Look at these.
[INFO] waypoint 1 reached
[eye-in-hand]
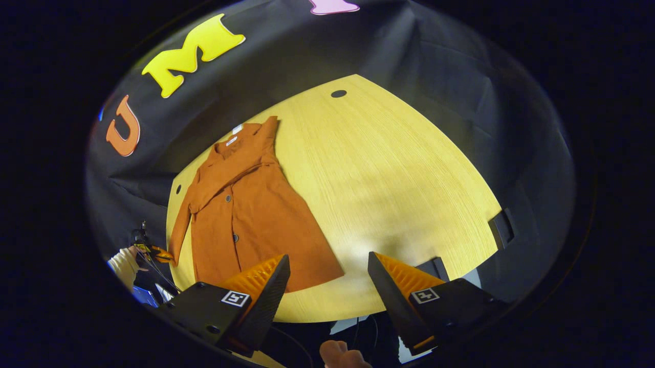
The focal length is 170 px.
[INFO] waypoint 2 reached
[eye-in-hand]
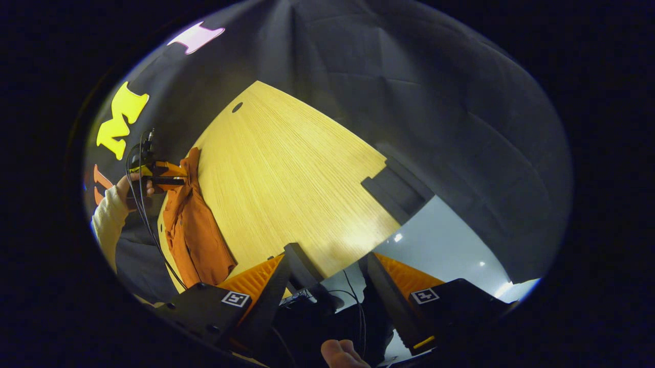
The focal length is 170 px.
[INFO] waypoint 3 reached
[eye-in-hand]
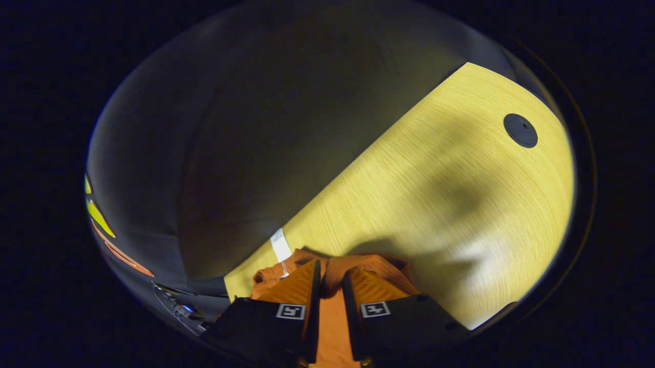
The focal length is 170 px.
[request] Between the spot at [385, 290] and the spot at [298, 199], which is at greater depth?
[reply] The spot at [298, 199].
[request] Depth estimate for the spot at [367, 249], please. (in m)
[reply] About 0.182 m.
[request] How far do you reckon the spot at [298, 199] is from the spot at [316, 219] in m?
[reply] About 0.047 m.
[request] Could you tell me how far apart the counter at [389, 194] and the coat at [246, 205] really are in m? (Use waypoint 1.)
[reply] About 0.314 m.
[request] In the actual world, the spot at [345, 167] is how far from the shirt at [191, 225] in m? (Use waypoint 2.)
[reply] About 0.460 m.
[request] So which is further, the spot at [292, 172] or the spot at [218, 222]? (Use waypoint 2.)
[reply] The spot at [218, 222].
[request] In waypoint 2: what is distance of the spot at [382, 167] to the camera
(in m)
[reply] About 0.209 m.
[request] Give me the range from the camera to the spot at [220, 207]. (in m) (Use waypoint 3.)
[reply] About 0.157 m.
